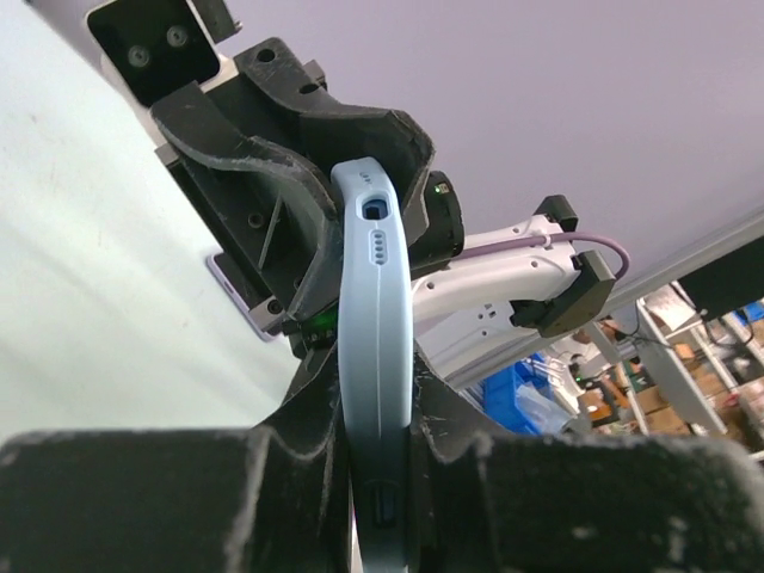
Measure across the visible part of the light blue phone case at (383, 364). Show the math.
Actual size ≈ 1.3 cm
Endpoints: (339, 366), (412, 363)
Size in the image = √((412 - 339)² + (366 - 363)²) = 73 px
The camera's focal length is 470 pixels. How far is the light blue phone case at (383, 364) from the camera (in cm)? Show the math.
Distance = focal length · actual size / size in the image = 470 · 1.3 / 73 = 8.4 cm
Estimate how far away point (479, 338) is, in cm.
50.9
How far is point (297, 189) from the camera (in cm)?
12.4
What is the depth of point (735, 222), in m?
0.768
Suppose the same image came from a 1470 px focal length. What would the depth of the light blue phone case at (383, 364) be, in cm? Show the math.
Distance = focal length · actual size / size in the image = 1470 · 1.3 / 73 = 26.2 cm
